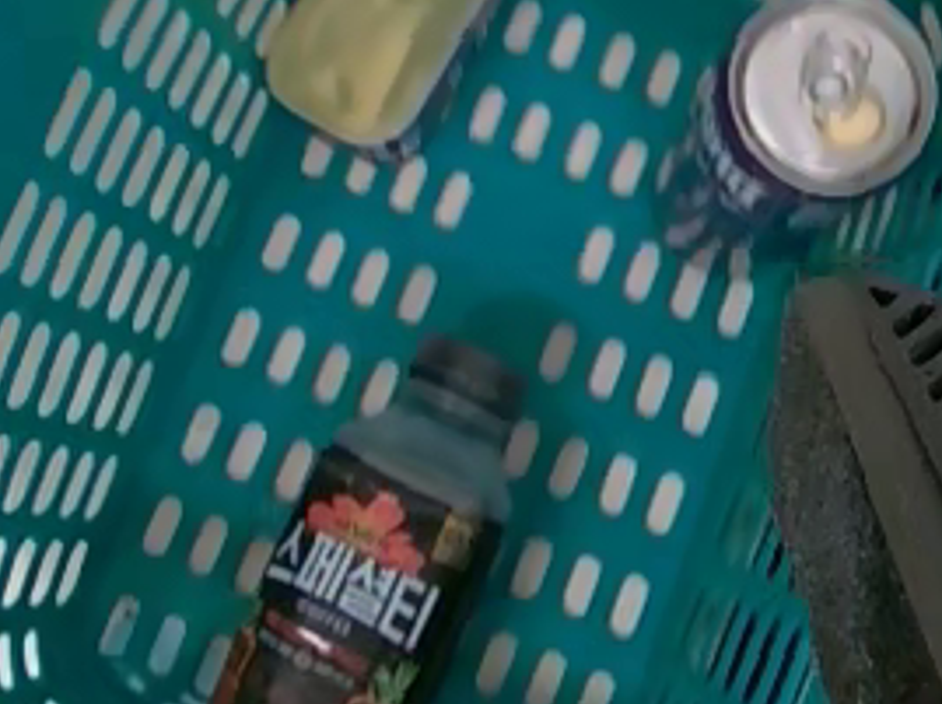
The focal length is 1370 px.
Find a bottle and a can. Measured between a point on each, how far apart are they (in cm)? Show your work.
Bottle: pixel (383, 555), depth ~ 41.3 cm
Can: pixel (810, 117), depth ~ 35.3 cm
Gap across the image ~ 17.2 cm
Depth gap = 41.3 - 35.3 = 6.0 cm
Distance = sqrt(gap across the image**2 + depth gap**2) = sqrt(17.2**2 + 6.0**2) = 18.2 cm
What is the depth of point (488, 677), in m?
0.470
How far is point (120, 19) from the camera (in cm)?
37.8
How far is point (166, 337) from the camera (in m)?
0.471
